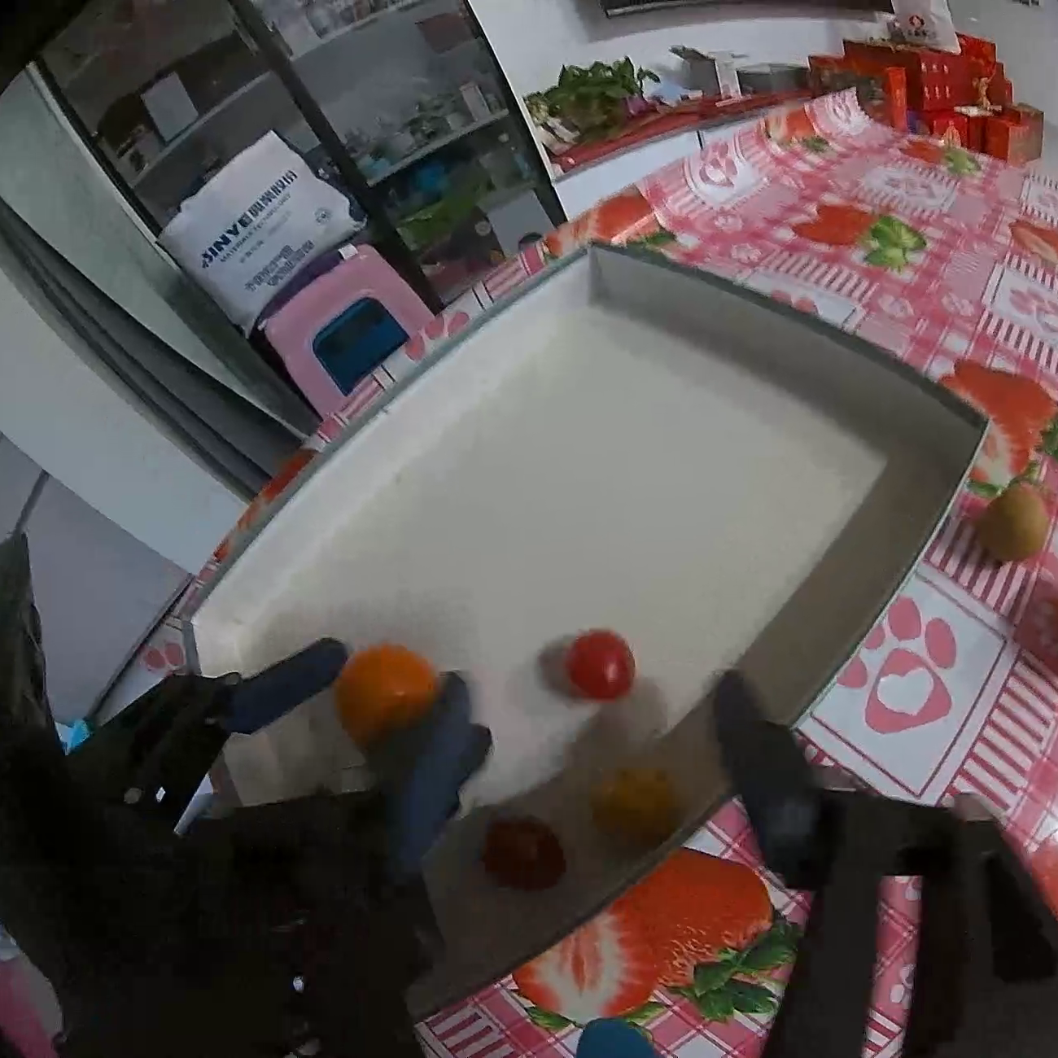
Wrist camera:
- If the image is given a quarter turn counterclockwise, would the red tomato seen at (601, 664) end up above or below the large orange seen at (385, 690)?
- Above.
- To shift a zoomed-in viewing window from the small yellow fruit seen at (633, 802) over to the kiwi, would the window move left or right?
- Right.
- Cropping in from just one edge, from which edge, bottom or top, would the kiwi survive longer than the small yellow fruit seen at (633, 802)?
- Bottom.
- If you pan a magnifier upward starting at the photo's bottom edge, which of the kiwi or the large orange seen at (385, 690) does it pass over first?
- The large orange.
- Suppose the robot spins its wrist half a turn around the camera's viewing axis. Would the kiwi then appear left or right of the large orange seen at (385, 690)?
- Left.
